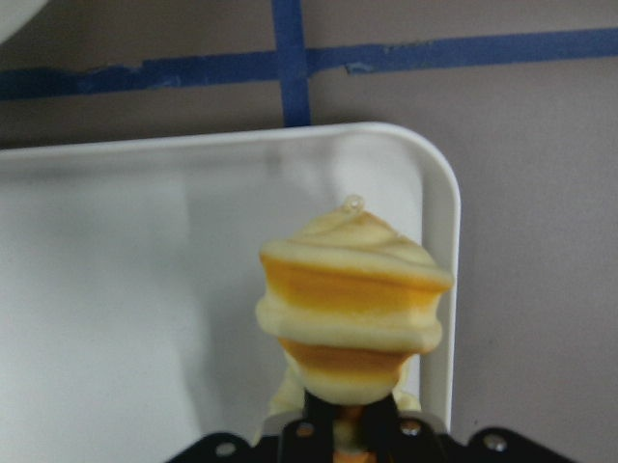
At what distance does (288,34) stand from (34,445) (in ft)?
0.71

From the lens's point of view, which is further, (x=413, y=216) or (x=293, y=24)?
(x=413, y=216)

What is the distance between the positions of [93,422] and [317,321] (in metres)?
0.15

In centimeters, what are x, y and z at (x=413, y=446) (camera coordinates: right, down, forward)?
(2.4, 5.1, 10.6)

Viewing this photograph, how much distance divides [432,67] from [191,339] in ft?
0.47

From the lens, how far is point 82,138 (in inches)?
6.42

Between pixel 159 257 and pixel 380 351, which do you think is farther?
pixel 159 257

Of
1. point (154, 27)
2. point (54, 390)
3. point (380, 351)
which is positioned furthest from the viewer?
point (54, 390)

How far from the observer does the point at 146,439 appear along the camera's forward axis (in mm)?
211

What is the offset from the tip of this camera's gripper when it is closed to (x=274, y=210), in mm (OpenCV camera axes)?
(-26, -66, 14)

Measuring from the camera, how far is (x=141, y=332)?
0.19 metres

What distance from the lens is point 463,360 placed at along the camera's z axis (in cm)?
20.4

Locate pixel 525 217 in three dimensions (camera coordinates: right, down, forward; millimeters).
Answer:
(87, -6, 181)

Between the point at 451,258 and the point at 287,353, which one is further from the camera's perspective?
the point at 451,258

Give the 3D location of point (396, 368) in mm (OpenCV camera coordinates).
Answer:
(24, 39, 129)

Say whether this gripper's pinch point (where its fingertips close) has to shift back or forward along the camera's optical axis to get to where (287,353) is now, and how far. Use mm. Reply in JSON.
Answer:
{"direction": "back", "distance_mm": 29}

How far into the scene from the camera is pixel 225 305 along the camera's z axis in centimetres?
18.8

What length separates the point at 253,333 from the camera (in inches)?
7.60

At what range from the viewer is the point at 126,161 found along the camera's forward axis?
165mm

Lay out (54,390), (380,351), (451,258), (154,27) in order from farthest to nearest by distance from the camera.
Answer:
(54,390), (451,258), (154,27), (380,351)

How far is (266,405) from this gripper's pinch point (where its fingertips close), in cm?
6.1

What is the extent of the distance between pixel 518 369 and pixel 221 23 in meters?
0.19

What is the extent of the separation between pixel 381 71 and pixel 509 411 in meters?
0.17

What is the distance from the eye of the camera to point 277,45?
15.5 centimetres

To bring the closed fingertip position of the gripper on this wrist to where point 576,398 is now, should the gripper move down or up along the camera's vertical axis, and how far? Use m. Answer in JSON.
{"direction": "down", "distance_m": 0.023}

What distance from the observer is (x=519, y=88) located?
0.16 m

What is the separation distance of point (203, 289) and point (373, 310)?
86mm
